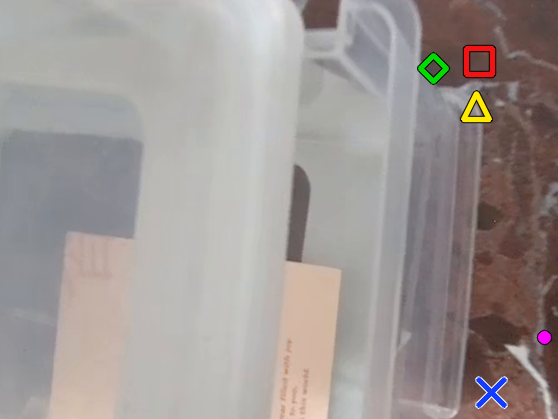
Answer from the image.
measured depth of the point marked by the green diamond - 15.1 centimeters
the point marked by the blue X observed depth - 13.5 centimeters
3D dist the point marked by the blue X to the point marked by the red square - 8.0 centimeters
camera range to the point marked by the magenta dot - 13.0 centimeters
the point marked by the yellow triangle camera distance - 14.4 centimeters
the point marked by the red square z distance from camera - 14.5 centimeters
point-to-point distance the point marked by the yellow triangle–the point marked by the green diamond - 1.6 centimeters
